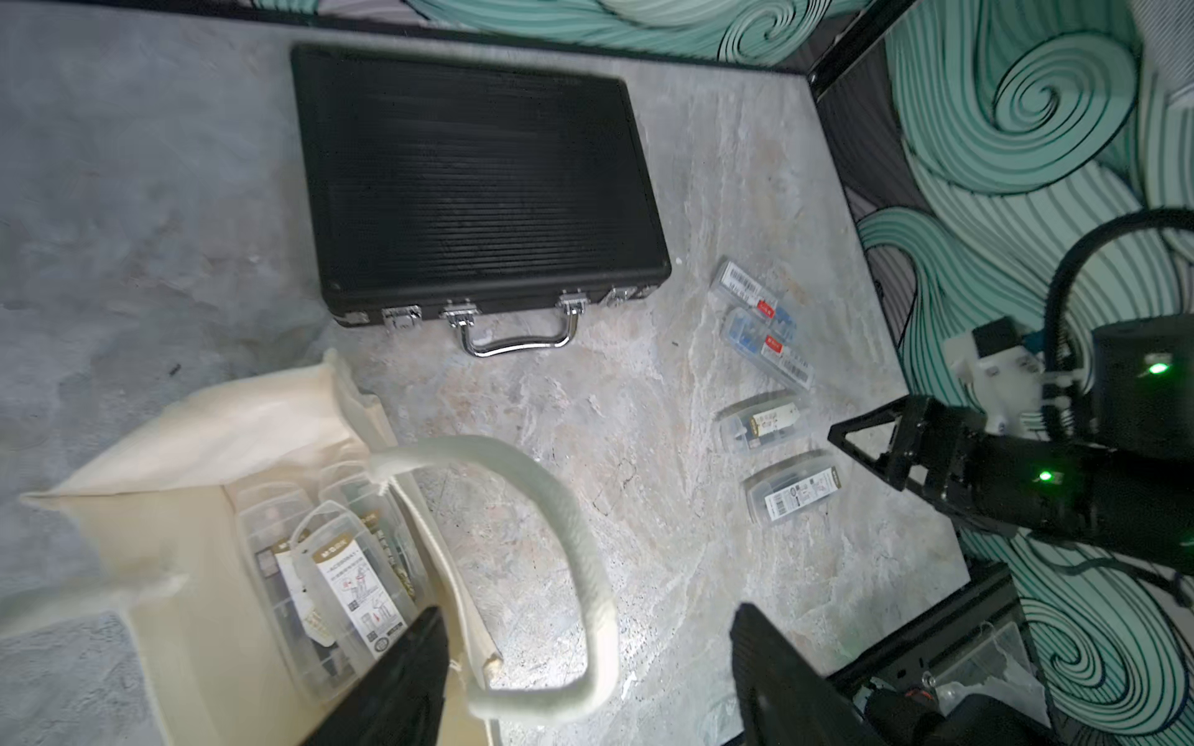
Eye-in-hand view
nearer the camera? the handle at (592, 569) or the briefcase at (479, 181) the handle
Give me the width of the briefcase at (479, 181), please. approx. 29.9 centimetres
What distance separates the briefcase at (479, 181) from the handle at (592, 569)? approx. 32.9 centimetres
